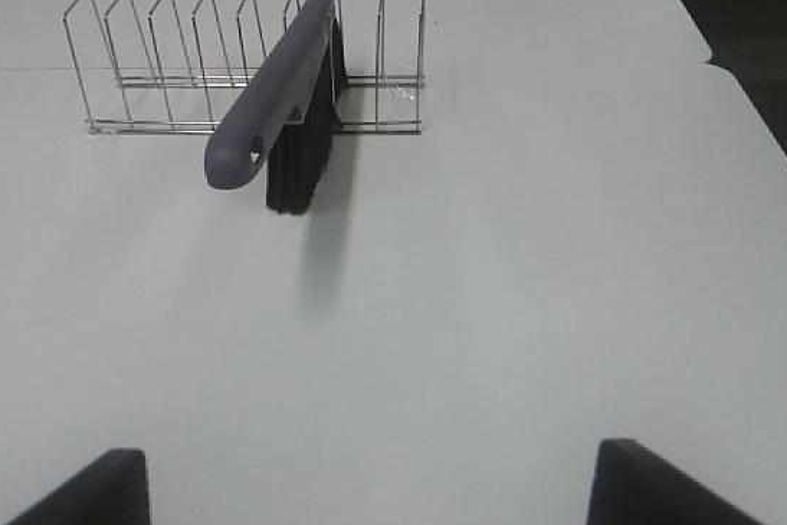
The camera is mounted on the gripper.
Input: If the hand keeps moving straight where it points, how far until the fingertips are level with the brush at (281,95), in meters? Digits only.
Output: 0.37
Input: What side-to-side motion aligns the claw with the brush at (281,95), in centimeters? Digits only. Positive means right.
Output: -4
